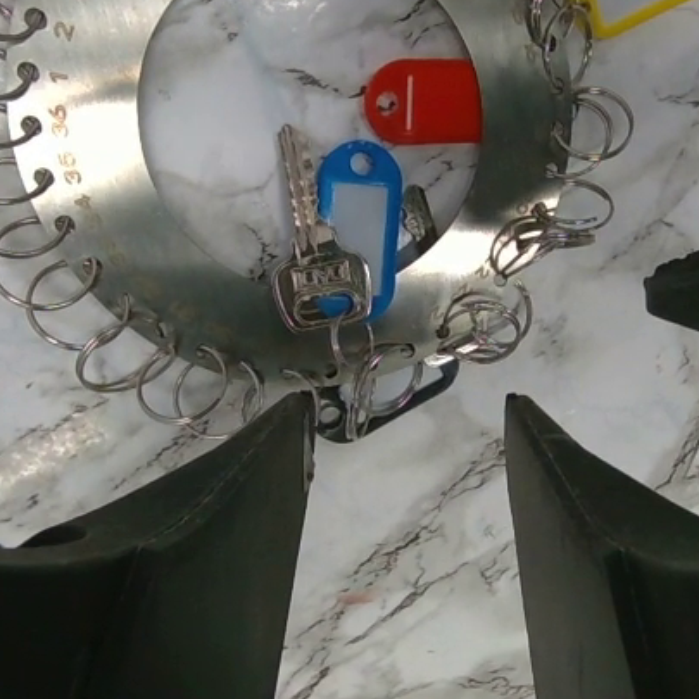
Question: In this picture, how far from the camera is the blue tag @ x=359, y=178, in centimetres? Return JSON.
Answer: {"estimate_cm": 18.0}

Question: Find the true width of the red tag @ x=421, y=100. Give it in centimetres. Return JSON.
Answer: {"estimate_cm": 2.1}

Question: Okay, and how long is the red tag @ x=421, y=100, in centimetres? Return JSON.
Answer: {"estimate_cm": 3.2}

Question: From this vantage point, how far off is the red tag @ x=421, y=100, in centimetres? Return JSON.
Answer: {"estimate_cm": 17.8}

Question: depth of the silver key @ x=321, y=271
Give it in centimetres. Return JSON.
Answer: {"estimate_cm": 18.0}

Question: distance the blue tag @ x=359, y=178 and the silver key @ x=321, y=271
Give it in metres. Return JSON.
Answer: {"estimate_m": 0.027}

